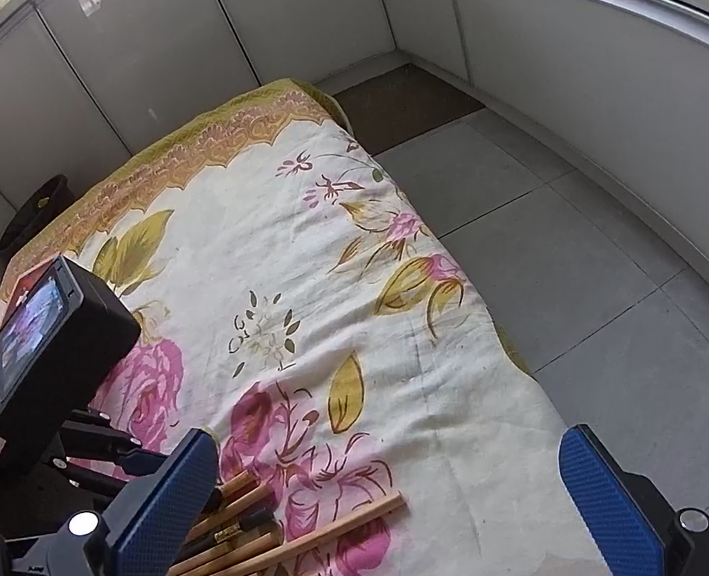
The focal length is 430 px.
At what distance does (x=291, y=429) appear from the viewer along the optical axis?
251mm

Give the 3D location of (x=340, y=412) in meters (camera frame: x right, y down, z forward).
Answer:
(-0.009, 0.074, 0.247)

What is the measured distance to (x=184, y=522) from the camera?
88mm

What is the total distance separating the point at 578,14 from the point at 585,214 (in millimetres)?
352

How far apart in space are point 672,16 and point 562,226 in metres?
0.42

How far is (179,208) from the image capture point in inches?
18.08

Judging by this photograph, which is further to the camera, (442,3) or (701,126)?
(442,3)

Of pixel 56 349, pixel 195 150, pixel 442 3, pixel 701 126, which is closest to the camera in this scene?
pixel 56 349

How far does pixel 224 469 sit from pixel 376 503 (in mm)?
106

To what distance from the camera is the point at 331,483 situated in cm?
22.0

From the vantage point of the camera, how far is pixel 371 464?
21.9 centimetres

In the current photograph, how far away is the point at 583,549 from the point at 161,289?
393 mm

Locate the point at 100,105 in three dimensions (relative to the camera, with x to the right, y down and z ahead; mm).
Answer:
(-671, -484, 898)

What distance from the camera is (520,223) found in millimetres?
696

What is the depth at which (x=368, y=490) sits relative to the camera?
213 mm

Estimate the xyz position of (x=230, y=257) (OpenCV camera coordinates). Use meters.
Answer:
(-0.112, -0.028, 0.374)

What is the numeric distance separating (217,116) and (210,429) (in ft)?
1.52

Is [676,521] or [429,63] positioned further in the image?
[429,63]

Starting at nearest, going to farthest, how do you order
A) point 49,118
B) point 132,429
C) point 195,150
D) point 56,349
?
point 56,349, point 132,429, point 195,150, point 49,118

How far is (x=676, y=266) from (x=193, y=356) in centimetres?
68.7

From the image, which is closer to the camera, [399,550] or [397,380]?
[399,550]

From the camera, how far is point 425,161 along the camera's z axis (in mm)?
876

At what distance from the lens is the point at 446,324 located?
0.26 meters
